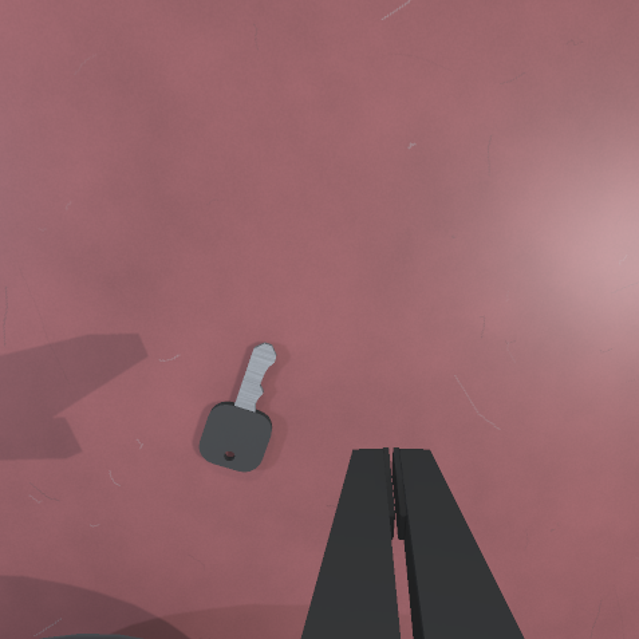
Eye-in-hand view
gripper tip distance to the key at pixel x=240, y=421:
10.4 cm
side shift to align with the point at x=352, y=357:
Left by 0.6 cm
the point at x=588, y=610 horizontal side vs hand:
Right
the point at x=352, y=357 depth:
21.3 cm
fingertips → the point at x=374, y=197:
11.0 cm
